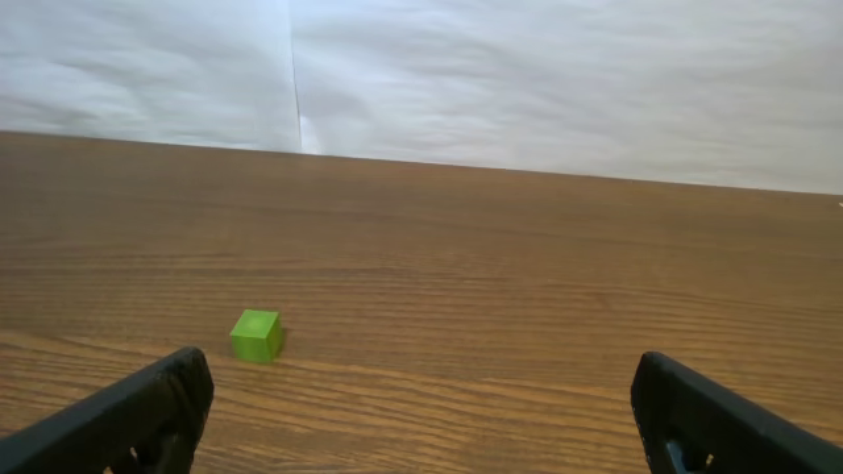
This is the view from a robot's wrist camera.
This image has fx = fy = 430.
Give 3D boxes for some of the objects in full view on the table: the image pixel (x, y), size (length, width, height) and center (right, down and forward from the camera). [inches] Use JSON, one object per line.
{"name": "green cube", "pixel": [257, 335], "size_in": [1.1, 0.9, 1.2], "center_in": [-4.7, 2.9, 12.4]}

